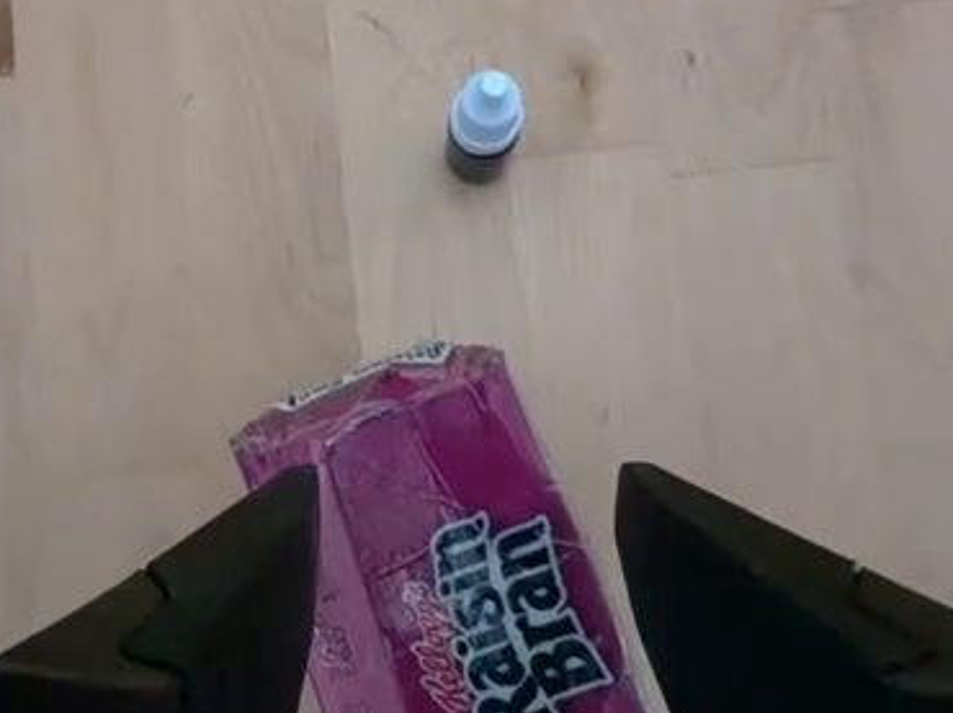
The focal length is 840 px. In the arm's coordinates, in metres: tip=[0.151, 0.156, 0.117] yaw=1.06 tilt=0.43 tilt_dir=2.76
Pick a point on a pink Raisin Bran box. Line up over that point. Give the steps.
Pink Raisin Bran box: pixel (444, 608)
Going straight down, the gripper lands at: (465, 489)
Gap right in the picture ≈ -0.002 m
Gap up in the picture ≈ -0.016 m
Picture right, in the arm's axes = (cos(yaw), sin(yaw)) = (cos(1.06), sin(1.06)) = (0.489, 0.872)
Picture up, in the arm's axes = (-sin(yaw), cos(yaw)) = (-0.872, 0.489)
Move = gap right × picture right + gap up × picture up = -0.002 × (0.489, 0.872) + (-0.016) × (-0.872, 0.489) = (0.013, -0.010) m
Goal = tip + move = (0.151, 0.156) + (0.013, -0.010) = (0.164, 0.146) m
Length of the move = √(0.013² + (-0.010)²) = 0.016 m
Lined up already (within 0.02 m)? 0.016 < 0.02, so yes
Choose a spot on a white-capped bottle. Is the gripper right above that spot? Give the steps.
White-capped bottle: pixel (482, 119)
Going straight down, the gripper lands at: (465, 489)
Gap right in the picture ≈ 0.007 m
Gap up in the picture ≈ 0.083 m
Picture right, in the arm's axes = (cos(yaw), sin(yaw)) = (cos(1.06), sin(1.06)) = (0.489, 0.872)
Picture up, in the arm's axes = (-sin(yaw), cos(yaw)) = (-0.872, 0.489)
Move = gap right × picture right + gap up × picture up = 0.007 × (0.489, 0.872) + 0.083 × (-0.872, 0.489) = (-0.069, 0.047) m
Goal = tip + move = (0.151, 0.156) + (-0.069, 0.047) = (0.082, 0.203) m
Length of the move = √((-0.069)² + 0.047²) = 0.083 m
Lined up (within 0.02 m)? 0.083 ≥ 0.02, so no
